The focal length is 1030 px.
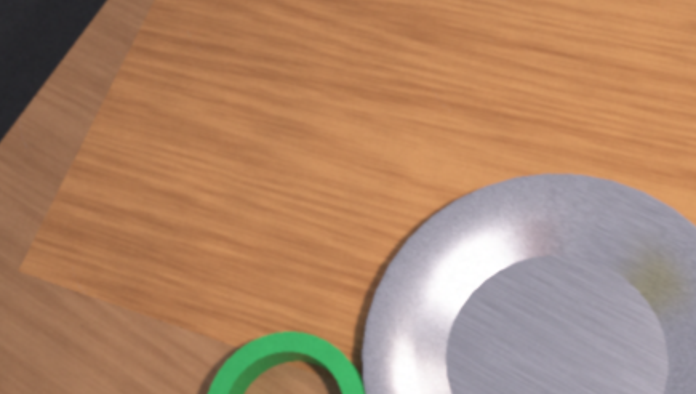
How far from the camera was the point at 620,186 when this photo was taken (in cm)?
63.3

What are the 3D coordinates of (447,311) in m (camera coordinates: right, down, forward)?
(0.062, 0.072, 0.641)

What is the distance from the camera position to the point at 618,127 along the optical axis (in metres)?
0.672

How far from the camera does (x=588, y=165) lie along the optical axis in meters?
0.666

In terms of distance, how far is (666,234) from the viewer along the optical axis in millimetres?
619

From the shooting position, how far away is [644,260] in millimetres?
623

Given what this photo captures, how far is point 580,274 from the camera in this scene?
63.4 cm

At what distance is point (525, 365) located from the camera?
0.619m

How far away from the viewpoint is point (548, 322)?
0.626 metres

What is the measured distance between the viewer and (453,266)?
2.123 feet
